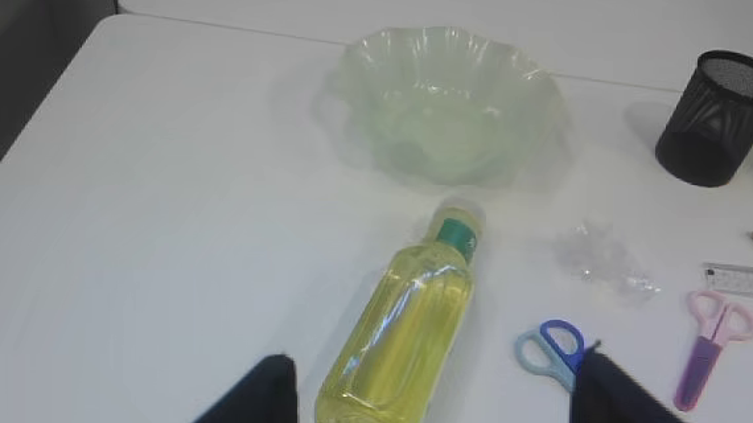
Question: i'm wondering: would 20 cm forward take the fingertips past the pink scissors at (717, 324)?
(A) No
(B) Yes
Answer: A

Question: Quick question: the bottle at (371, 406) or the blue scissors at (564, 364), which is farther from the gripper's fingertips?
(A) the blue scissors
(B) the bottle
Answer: A

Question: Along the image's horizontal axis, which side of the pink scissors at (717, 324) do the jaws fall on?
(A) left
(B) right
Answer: A

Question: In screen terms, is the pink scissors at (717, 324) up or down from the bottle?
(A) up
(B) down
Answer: A

